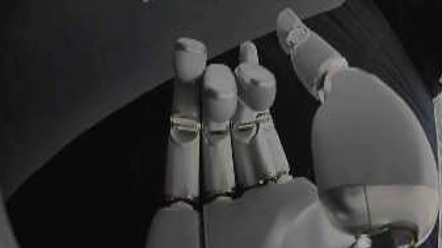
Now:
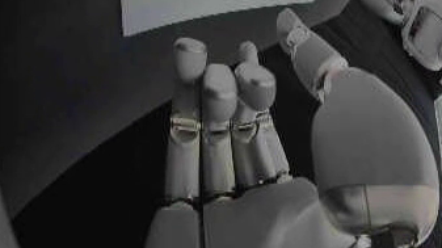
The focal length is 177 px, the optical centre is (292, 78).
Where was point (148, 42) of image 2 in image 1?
[162, 9]
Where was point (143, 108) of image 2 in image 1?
[151, 79]
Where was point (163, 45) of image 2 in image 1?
[176, 13]
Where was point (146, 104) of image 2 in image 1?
[154, 75]
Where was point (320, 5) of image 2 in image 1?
out of view
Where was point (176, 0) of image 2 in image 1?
out of view
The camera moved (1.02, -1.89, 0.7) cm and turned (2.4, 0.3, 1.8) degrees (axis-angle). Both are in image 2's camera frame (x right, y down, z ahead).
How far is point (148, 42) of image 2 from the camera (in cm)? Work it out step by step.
Match in image 1: (162, 9)
Lens distortion: too large to triangulate
Estimated depth ≈ 15.5 cm
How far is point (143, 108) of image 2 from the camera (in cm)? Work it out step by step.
Match in image 1: (151, 79)
Lens distortion: too large to triangulate
Estimated depth ≈ 20.1 cm
